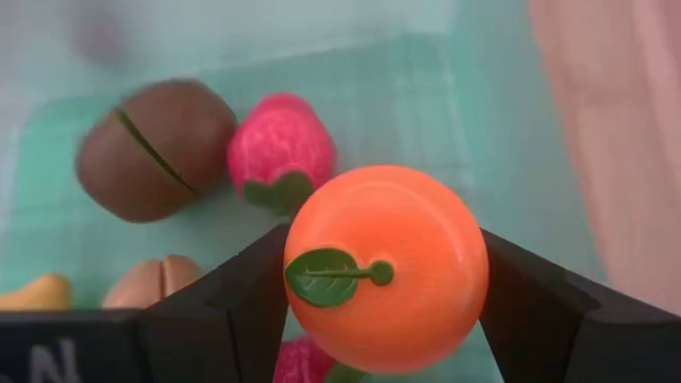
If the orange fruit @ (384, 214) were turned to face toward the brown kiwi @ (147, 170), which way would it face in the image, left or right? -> left
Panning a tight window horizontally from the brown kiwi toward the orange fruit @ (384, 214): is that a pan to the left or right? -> right
